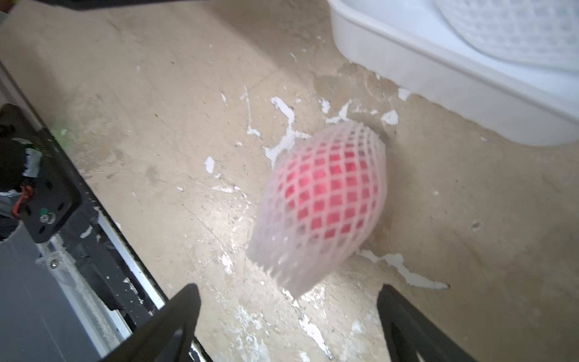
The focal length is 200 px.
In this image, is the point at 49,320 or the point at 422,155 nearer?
the point at 422,155

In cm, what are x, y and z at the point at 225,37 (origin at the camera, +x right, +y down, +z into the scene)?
(-7.5, -15.9, 24.3)

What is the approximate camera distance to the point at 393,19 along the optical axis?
204 millimetres

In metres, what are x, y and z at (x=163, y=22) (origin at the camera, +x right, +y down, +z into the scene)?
(-0.163, -0.192, 0.265)

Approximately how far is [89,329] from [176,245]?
13.0 cm

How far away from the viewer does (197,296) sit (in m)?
0.094

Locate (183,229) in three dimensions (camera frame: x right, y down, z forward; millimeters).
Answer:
(-114, 50, 222)

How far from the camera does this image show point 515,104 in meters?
0.129

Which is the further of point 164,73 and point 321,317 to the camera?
point 164,73

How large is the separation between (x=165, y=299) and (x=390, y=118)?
0.946ft

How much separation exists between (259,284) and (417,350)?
154 mm

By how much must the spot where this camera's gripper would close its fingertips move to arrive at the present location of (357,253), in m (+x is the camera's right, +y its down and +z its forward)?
(0.062, 0.011, 0.090)

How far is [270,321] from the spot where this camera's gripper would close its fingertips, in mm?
124

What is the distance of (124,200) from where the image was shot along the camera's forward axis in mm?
243

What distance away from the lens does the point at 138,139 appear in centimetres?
25.0

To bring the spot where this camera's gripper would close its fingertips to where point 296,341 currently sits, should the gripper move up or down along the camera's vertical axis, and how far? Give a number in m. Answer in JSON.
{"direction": "down", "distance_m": 0.087}

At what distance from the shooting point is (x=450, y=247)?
0.562ft

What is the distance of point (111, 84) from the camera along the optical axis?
0.269m

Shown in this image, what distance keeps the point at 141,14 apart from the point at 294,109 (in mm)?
257

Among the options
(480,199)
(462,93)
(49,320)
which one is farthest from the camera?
(49,320)

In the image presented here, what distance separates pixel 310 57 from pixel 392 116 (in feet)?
0.338

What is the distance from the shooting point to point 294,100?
0.216 metres

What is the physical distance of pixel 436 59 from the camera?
0.135 m

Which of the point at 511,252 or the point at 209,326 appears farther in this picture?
the point at 209,326

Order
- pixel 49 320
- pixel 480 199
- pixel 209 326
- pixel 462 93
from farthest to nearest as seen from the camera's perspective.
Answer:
pixel 49 320 → pixel 209 326 → pixel 480 199 → pixel 462 93

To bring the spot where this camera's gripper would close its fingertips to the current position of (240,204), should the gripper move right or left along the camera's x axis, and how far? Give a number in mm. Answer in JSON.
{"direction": "left", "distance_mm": 51}

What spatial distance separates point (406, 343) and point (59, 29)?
52.4 cm
